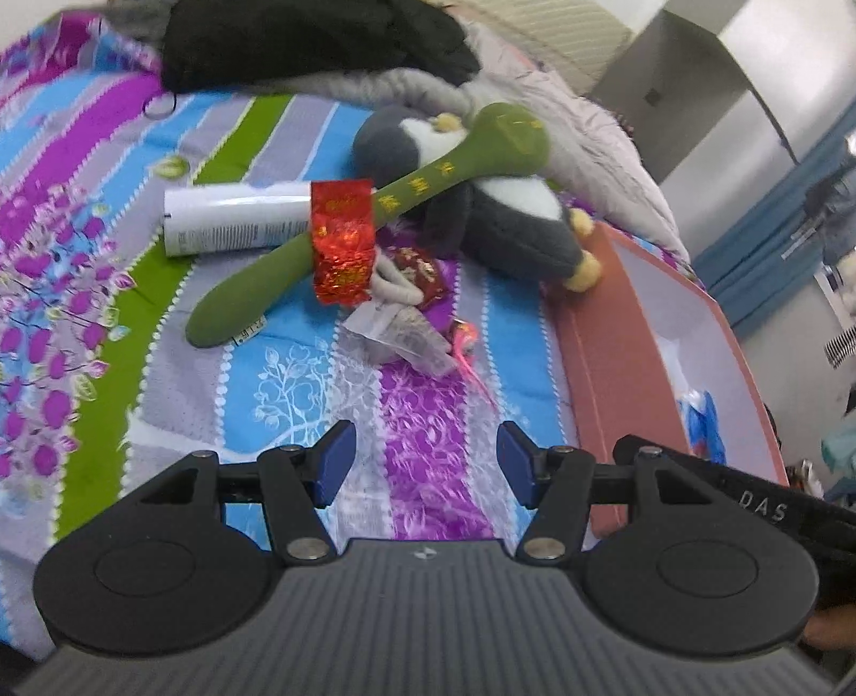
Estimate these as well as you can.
Prompt: Distance between the white tube located at (236, 217) and the long green plush spoon located at (407, 193) please
Answer in cm. Just the number.
Response: 15.2

Prompt: Please identify which of the orange box and the white tube is nearest the camera.
Response: white tube

Prompt: Which object has the greater depth, the long green plush spoon or the striped bedspread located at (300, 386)?
Response: long green plush spoon

Prompt: Let me know the length of the red foil packet. Answer in cm. Just the number.
Response: 10.2

